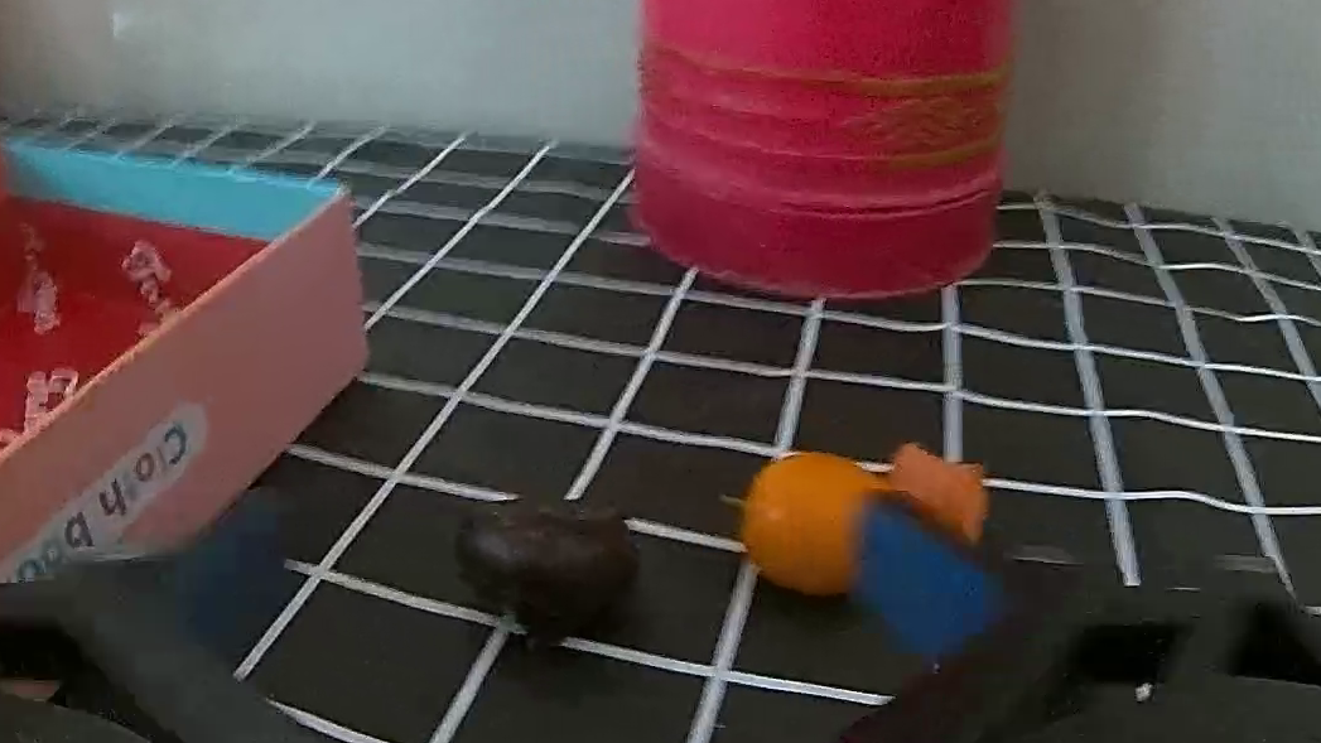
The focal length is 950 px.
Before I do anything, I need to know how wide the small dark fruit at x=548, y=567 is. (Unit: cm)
3.4 centimetres
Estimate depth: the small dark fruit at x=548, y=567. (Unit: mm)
176 millimetres
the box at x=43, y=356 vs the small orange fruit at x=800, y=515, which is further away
the box
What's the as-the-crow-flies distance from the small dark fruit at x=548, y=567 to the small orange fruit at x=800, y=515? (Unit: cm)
5.2 centimetres
